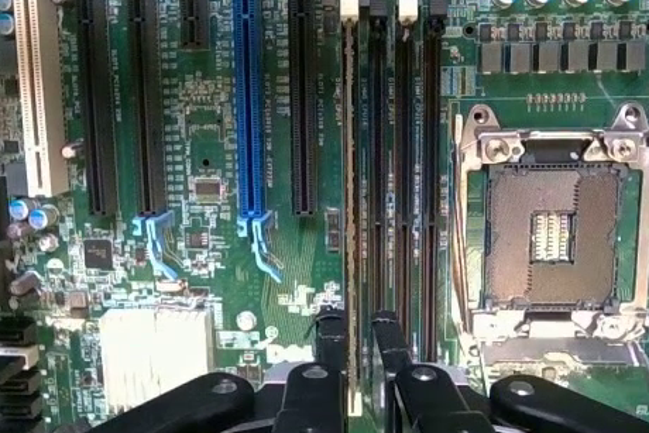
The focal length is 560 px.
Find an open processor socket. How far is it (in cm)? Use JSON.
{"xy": [550, 234], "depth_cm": 21.4}
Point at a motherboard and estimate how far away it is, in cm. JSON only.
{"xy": [198, 150], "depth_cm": 22.1}
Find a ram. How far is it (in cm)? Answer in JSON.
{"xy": [349, 192], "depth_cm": 21.6}
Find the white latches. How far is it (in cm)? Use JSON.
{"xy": [349, 4], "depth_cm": 19.2}
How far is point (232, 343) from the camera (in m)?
0.230
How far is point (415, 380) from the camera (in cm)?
10.8
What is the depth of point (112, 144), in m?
0.220
